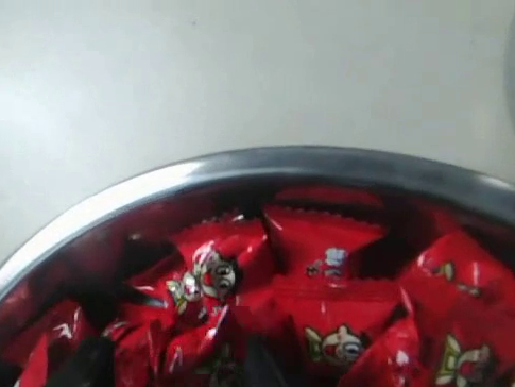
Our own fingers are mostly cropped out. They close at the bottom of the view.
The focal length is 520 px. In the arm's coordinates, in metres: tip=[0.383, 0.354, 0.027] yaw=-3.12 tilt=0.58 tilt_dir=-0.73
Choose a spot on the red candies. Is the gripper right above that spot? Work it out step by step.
Red candies: pixel (310, 319)
Spot straight below the gripper: (211, 355)
Gap right in the image ≈ 0.025 m
Gap up in the image ≈ 0.011 m
Image right, in the arm's axes = (cos(yaw), sin(yaw)) = (cos(-3.12), sin(-3.12)) = (-1.000, -0.022)
Image up, in the arm's axes = (-sin(yaw), cos(yaw)) = (0.022, -1.000)
Move = gap right × image right + gap up × image up = 0.025 × (-1.000, -0.022) + 0.011 × (0.022, -1.000) = (-0.025, -0.012) m
Target = tip + move = (0.383, 0.354) + (-0.025, -0.012) = (0.358, 0.342) m
Distance to move = √((-0.025)² + (-0.012)²) = 0.028 m
Lined up (within 0.02 m)? 0.028 ≥ 0.02, so no
